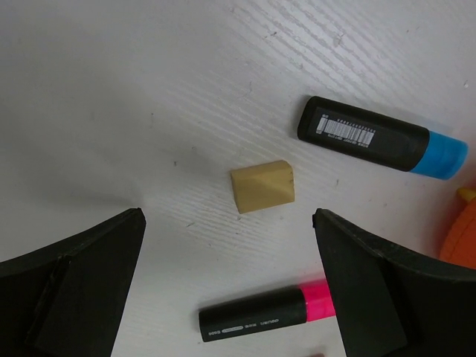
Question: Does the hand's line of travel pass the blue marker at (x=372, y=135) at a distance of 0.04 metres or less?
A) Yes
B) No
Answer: B

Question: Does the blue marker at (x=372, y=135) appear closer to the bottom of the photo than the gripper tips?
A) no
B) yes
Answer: A

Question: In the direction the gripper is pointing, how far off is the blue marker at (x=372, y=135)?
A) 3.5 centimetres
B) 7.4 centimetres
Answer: A

